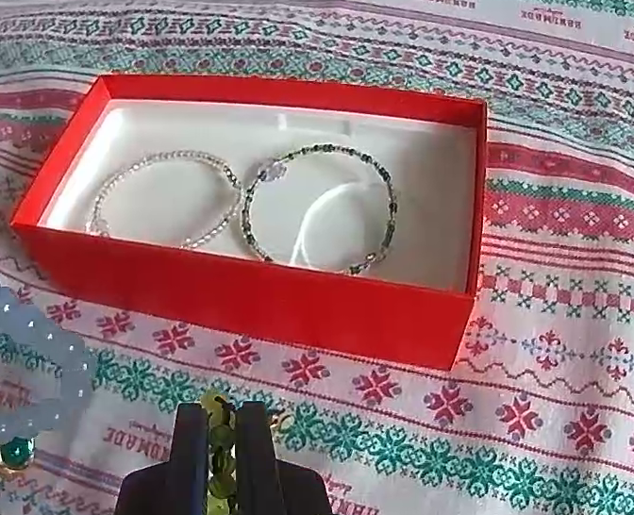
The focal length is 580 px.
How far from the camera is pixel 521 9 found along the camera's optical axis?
33.9cm

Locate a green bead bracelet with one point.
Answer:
(218, 490)

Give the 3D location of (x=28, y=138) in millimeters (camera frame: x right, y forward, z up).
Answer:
(-166, 305, 72)

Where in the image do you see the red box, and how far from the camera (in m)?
[248,291], 0.205 m

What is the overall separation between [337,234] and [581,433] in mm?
122

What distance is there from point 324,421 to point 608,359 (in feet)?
0.381

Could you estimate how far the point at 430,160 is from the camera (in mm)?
227

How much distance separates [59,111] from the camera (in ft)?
1.005

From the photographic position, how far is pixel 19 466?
0.203 meters

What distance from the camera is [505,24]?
33.5 centimetres

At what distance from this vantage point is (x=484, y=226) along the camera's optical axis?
258 millimetres

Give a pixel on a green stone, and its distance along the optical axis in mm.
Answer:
[11, 450], 206 mm

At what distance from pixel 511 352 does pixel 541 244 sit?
0.056m

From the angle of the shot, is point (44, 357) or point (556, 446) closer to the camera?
point (556, 446)

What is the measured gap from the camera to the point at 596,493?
7.18 inches

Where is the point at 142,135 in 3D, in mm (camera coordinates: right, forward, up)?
(-80, 257, 57)

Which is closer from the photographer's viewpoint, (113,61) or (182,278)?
(182,278)

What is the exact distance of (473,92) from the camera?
29.6 centimetres

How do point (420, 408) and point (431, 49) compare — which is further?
point (431, 49)

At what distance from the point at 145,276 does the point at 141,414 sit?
0.055 meters
